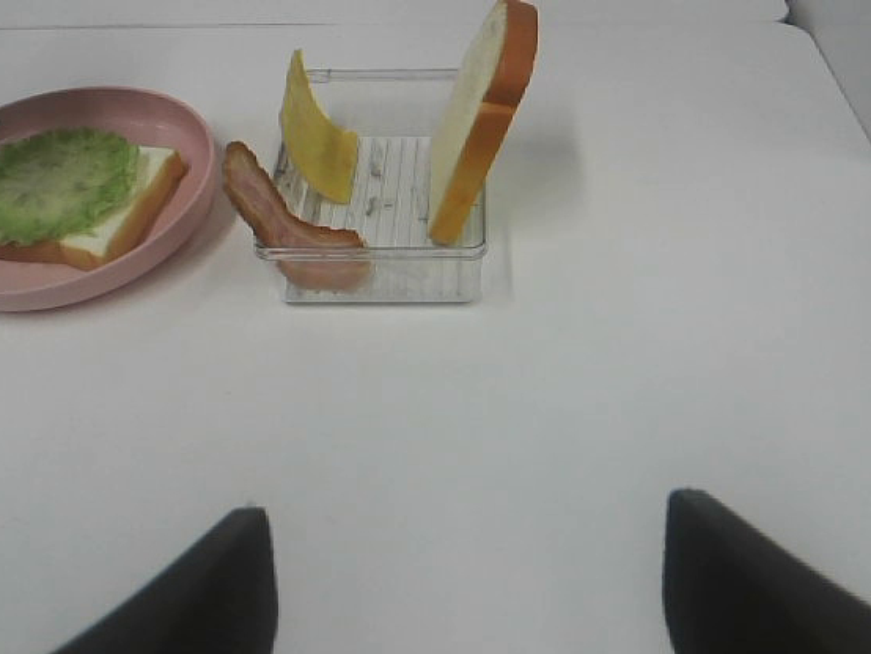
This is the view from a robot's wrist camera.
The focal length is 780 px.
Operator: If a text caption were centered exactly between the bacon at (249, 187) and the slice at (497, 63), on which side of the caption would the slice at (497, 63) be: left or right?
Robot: right
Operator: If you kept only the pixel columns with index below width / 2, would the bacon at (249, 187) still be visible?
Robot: yes
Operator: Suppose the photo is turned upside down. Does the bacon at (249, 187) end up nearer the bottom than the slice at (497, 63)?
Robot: no
